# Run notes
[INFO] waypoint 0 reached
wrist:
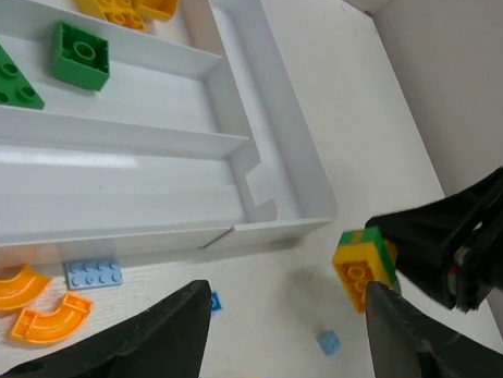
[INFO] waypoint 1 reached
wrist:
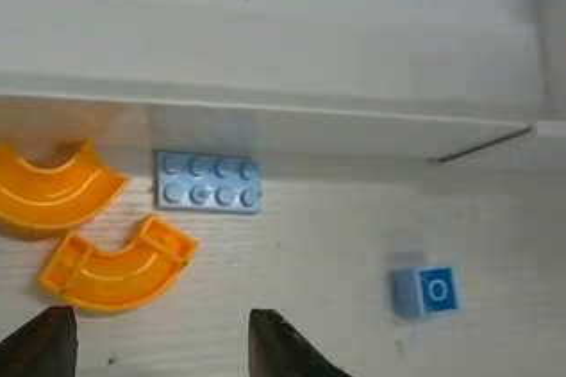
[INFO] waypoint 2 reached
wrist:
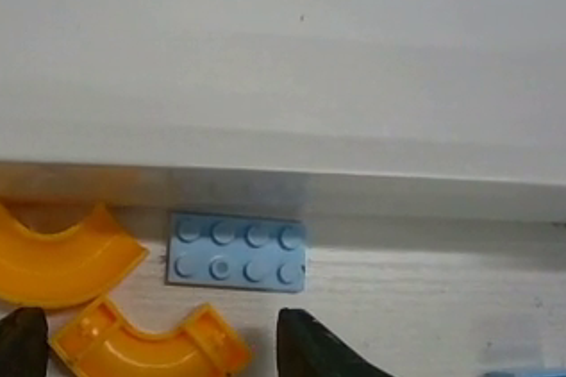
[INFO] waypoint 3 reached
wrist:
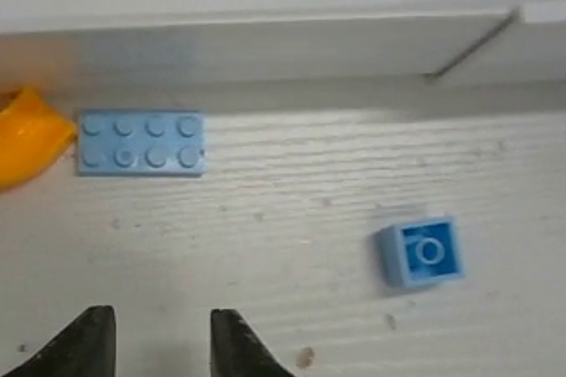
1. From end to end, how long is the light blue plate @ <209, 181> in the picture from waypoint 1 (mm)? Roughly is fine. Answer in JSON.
{"value_mm": 32}
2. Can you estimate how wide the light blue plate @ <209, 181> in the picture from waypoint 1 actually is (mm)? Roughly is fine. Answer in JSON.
{"value_mm": 17}
